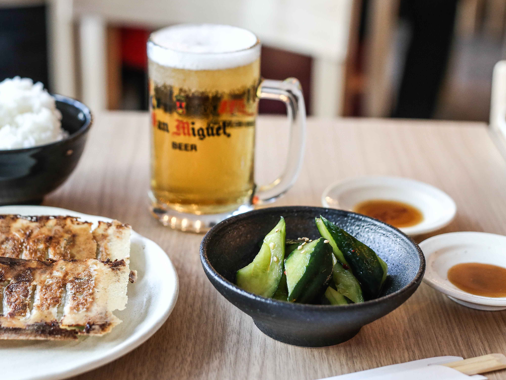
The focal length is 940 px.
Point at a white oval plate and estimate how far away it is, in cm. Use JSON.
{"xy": [394, 192], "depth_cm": 70.4}
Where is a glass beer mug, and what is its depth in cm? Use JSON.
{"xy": [212, 124], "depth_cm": 63.6}
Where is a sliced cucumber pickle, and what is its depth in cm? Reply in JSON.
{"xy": [355, 258], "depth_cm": 53.7}
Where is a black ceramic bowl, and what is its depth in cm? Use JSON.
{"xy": [308, 316], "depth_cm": 50.1}
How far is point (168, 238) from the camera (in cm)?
66.2
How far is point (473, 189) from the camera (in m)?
0.73
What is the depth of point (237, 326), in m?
0.57
